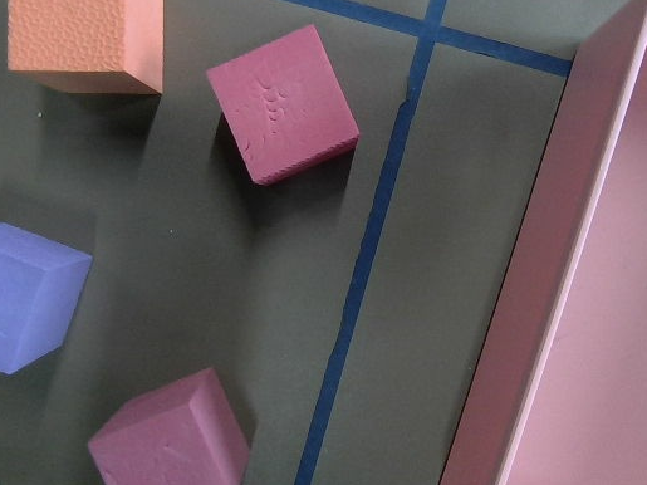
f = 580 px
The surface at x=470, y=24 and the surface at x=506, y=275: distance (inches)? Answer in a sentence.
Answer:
The segment joining the surface at x=470, y=24 and the surface at x=506, y=275 has a length of 6.0 inches.
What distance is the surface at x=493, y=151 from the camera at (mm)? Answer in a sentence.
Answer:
The depth of the surface at x=493, y=151 is 349 millimetres.
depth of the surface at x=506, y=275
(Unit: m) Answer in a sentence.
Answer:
The surface at x=506, y=275 is at a depth of 0.354 metres.
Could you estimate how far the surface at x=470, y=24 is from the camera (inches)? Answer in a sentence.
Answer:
From where the picture was taken, the surface at x=470, y=24 is about 13.5 inches away.
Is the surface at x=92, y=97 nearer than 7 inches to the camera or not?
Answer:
no
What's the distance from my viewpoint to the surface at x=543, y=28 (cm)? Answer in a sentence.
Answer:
In this image, the depth of the surface at x=543, y=28 is roughly 34.3 centimetres.
